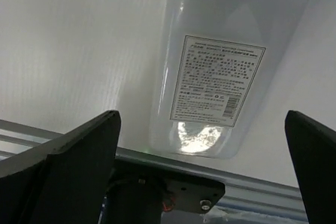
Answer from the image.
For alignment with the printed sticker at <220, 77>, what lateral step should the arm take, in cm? 1.2cm to the right
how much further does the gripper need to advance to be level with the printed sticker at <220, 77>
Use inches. 1.5in
